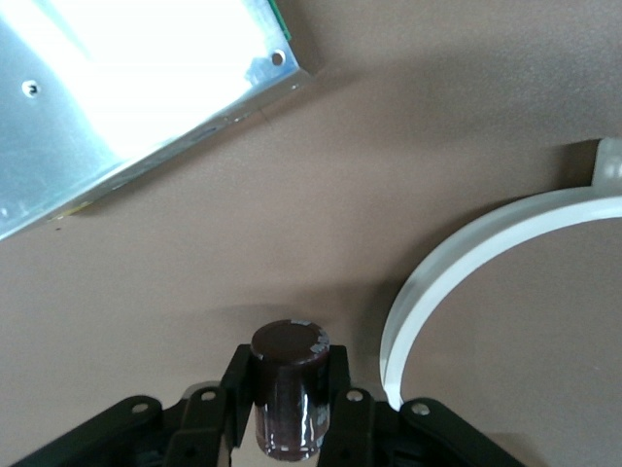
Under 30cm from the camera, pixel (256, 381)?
yep
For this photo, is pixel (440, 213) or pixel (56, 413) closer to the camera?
pixel (440, 213)
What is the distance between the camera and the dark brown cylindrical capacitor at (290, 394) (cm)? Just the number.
13.6
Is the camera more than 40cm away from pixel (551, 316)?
nope
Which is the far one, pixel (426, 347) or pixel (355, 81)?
pixel (426, 347)
